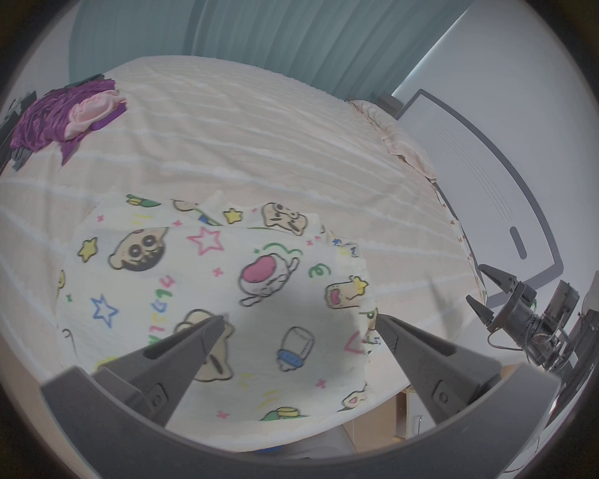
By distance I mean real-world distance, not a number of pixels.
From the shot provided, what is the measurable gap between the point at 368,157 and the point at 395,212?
8.59 inches

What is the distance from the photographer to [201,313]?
95 mm

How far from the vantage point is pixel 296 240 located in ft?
0.503

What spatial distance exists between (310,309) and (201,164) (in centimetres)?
23.2

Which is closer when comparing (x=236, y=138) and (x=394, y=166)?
(x=236, y=138)

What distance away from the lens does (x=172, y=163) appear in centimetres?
17.8

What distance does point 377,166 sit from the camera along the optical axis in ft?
1.452

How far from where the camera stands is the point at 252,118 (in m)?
0.304

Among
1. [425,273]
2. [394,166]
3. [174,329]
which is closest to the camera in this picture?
[174,329]

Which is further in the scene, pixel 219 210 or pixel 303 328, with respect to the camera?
pixel 219 210

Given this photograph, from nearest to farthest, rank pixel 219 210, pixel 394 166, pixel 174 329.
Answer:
pixel 174 329, pixel 219 210, pixel 394 166

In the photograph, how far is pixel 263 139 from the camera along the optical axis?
0.911ft

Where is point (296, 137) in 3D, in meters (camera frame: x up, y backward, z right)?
(0.232, -0.330, -0.004)

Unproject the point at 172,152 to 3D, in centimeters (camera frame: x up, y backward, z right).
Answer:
(12.9, -18.5, -18.7)

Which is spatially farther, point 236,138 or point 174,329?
point 236,138

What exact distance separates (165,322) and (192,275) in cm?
3.9

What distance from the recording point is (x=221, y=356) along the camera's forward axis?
87 mm

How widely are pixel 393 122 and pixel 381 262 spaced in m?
1.019

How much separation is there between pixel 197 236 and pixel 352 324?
0.468 feet

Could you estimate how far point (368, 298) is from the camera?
0.141 metres

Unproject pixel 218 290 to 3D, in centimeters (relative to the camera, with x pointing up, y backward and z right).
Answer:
(-3.8, -10.8, -5.8)

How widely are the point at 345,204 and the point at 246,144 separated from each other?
205 millimetres

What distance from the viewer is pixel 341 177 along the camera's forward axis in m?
0.320
